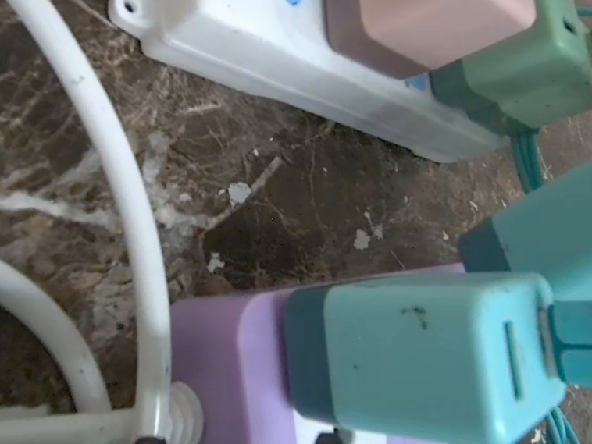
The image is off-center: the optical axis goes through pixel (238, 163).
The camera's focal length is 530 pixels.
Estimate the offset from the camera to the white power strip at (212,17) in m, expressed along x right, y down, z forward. -0.005, -0.036, 0.133
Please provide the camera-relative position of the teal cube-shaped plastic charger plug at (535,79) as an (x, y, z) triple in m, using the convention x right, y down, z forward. 0.106, -0.029, 0.185
